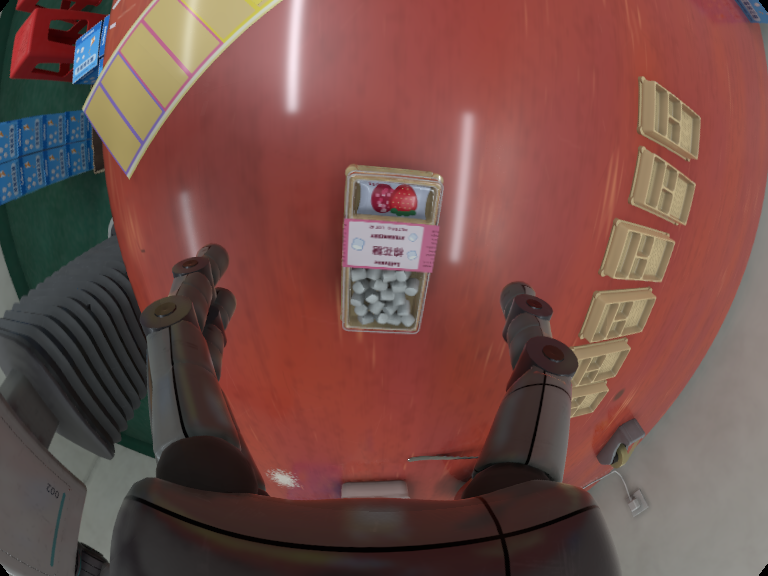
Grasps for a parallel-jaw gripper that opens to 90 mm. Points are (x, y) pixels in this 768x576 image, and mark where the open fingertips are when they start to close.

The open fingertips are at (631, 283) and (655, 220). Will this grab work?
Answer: Yes

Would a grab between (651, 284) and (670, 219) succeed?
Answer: No

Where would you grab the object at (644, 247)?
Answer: [[627, 282], [647, 218]]

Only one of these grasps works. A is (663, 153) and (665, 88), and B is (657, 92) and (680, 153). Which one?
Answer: A

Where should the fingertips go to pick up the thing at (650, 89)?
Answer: [[664, 155], [673, 92]]

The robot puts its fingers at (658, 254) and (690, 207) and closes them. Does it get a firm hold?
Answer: No

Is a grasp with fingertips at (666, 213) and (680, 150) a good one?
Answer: No

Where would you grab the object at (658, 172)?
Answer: [[654, 221], [668, 157]]

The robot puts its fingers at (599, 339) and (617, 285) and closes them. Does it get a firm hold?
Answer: Yes

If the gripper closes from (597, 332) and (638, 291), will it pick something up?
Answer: No

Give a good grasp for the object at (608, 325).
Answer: [[593, 343], [616, 281]]

